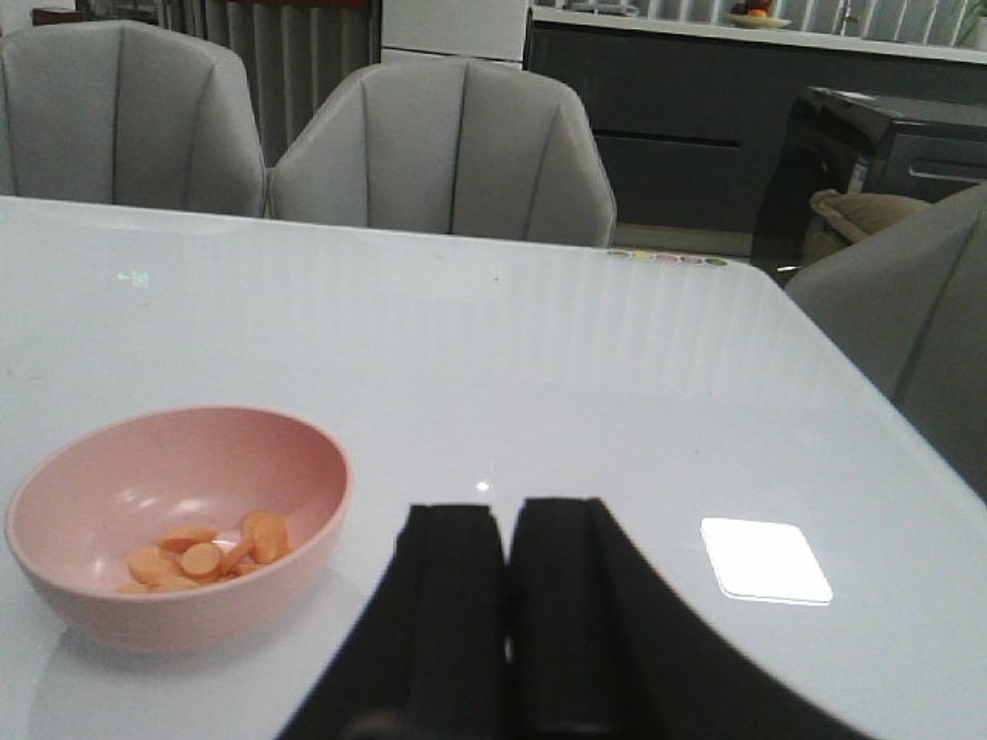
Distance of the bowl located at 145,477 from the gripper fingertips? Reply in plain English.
The bowl located at 145,477 lies roughly 293 mm from the fingertips.
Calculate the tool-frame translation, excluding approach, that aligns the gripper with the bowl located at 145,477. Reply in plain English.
The alignment correction needed for the bowl located at 145,477 in the gripper's frame is 165 mm left and 109 mm down.
